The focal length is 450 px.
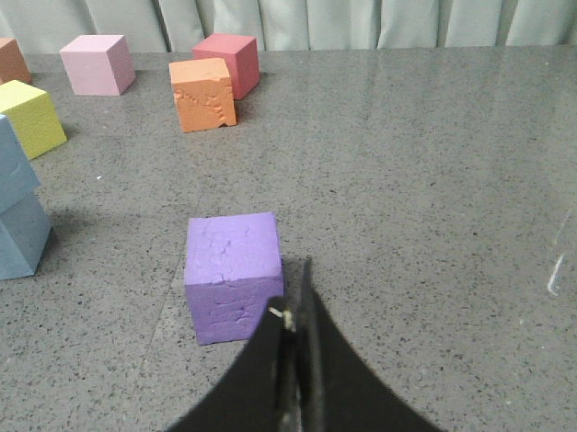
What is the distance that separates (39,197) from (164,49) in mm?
375

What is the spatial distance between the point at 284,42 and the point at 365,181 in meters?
0.361

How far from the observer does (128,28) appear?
0.692 m

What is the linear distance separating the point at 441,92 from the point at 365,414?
0.567 meters

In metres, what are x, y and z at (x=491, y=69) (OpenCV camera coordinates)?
(0.276, -0.200, 0.618)

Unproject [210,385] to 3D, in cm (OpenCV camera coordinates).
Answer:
(-4.8, 10.4, 28.1)

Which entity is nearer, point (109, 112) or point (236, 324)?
point (236, 324)

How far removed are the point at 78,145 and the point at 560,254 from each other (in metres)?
0.479

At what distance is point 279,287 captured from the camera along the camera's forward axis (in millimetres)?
276

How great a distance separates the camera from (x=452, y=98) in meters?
0.556

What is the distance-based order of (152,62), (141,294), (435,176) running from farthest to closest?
(152,62), (435,176), (141,294)

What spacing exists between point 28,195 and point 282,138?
0.829ft

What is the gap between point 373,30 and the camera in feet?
2.241

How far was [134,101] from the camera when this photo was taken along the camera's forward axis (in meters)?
0.583

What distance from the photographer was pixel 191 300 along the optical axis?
27.3cm

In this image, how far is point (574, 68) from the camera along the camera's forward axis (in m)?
0.611

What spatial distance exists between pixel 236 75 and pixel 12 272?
331mm

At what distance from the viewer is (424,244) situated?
0.366 m

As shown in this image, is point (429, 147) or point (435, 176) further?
point (429, 147)

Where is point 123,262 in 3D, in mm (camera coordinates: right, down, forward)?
(-131, 37, 363)

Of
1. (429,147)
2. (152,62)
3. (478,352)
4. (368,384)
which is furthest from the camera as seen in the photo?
(152,62)

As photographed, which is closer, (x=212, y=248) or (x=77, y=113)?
(x=212, y=248)

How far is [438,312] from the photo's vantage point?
316mm
